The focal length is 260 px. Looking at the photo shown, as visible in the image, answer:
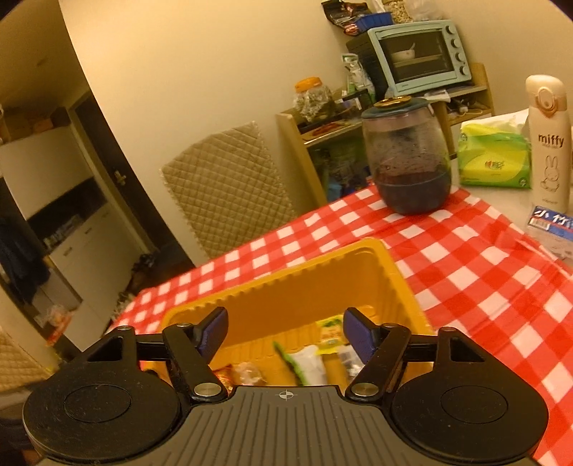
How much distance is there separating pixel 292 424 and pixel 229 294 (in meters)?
0.26

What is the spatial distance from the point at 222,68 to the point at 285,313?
1.14 meters

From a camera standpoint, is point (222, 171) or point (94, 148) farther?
point (94, 148)

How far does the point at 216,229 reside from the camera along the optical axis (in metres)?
1.07

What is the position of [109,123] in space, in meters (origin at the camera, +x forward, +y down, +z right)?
(1.004, -0.614, -0.869)

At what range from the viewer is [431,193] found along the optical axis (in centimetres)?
33.1

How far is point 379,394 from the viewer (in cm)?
5.5

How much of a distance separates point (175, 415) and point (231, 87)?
124.9cm

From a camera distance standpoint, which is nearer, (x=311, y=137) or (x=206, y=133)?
(x=311, y=137)

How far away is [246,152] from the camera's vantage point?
97.5 cm

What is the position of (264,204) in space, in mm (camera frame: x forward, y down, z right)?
(1057, -172, -84)

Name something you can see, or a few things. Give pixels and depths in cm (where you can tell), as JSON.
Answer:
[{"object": "dark glass jar", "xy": [407, 158]}, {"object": "blue-labelled packet", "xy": [553, 229]}, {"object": "white Miffy bottle", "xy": [550, 143]}, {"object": "tub", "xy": [312, 283], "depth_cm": 27.8}, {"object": "green tissue pack", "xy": [494, 158], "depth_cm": 31.1}]

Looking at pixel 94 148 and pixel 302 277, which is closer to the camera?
pixel 302 277

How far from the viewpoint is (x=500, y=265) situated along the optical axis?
22.4cm

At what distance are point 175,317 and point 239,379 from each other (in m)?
0.12

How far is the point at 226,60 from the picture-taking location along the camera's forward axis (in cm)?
96.0

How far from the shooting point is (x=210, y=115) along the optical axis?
1.07m

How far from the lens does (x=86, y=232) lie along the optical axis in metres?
2.04
